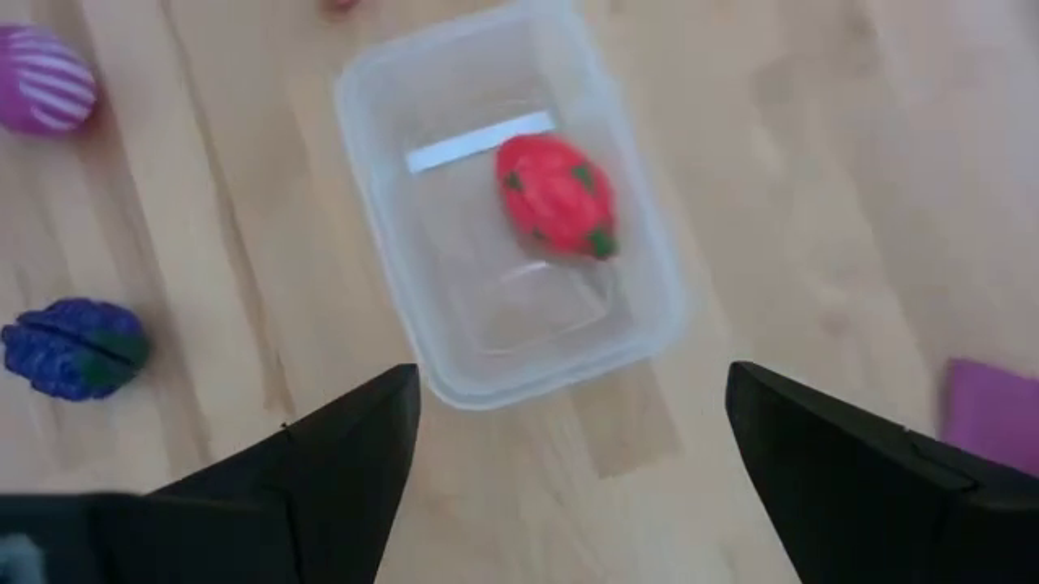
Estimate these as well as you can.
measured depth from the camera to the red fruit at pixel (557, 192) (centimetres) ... 23.8
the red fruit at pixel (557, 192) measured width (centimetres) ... 5.2
